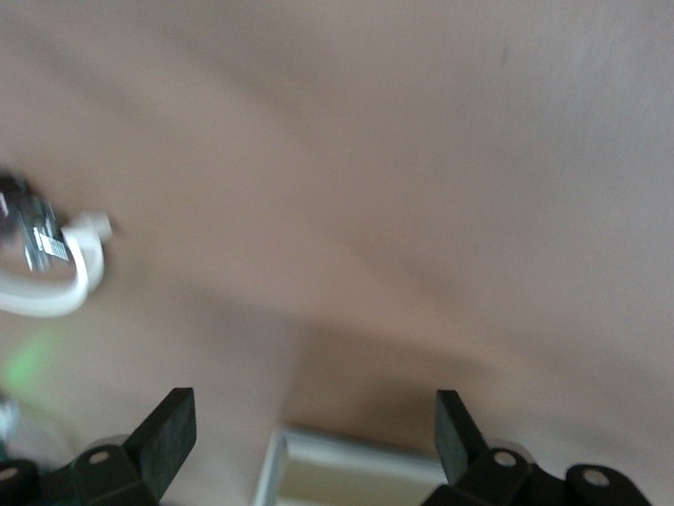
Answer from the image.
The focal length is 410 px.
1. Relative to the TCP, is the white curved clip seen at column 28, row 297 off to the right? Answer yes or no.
no
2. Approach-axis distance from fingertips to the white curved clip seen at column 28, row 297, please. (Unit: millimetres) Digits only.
217
